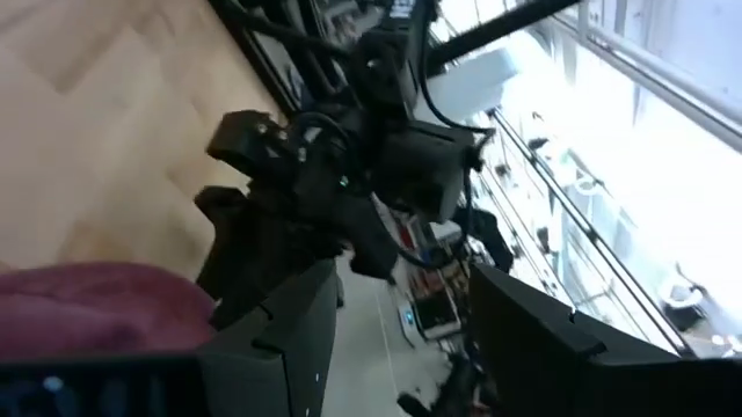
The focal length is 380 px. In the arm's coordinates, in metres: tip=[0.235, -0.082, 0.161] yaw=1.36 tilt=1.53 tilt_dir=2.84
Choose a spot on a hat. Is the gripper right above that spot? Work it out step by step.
Hat: at (93, 308)
Spot straight below the gripper: left of the picture
Offset right in the picture ≈ 0.007 m
Offset up in the picture ≈ 0.088 m
Picture right, in the arm's axes = (cos(yaw), sin(yaw)) = (cos(1.36), sin(1.36)) = (0.209, 0.978)
Picture up, in the arm's axes = (-sin(yaw), cos(yaw)) = (-0.978, 0.209)
Move = offset right × picture right + offset up × picture up = 0.007 × (0.209, 0.978) + 0.088 × (-0.978, 0.209) = (-0.085, 0.025) m
Goal = tip + move = (0.235, -0.082) + (-0.085, 0.025) = (0.150, -0.057) m
Distance to move = √((-0.085)² + 0.025²) = 0.089 m
Lined up (within 0.02 m)? 0.089 ≥ 0.02, so no
